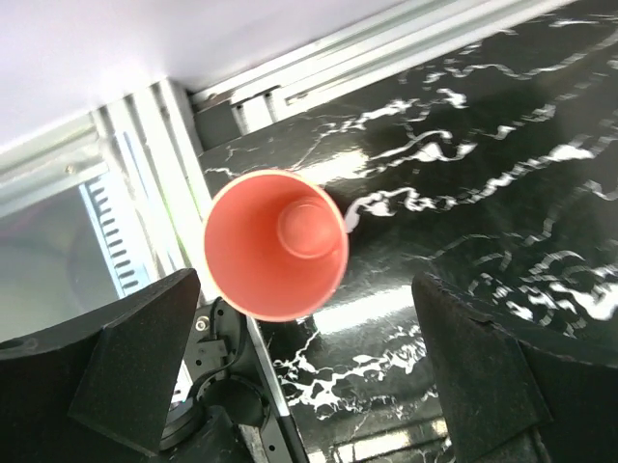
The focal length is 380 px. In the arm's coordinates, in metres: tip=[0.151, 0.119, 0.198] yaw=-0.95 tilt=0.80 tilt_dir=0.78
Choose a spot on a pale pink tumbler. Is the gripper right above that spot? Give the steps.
Pale pink tumbler: pixel (275, 238)
Spot straight below the gripper: (341, 239)
Offset right in the picture ≈ -0.059 m
Offset up in the picture ≈ -0.001 m
Picture right, in the arm's axes = (cos(yaw), sin(yaw)) = (cos(-0.95), sin(-0.95)) = (0.582, -0.813)
Picture up, in the arm's axes = (-sin(yaw), cos(yaw)) = (0.813, 0.582)
Move = offset right × picture right + offset up × picture up = -0.059 × (0.582, -0.813) + (-0.001) × (0.813, 0.582) = (-0.035, 0.047) m
New position = tip + move = (0.151, 0.119) + (-0.035, 0.047) = (0.116, 0.166) m
Distance to move = √((-0.035)² + 0.047²) = 0.059 m
Lined up (within 0.02 m)? 0.059 ≥ 0.02, so no
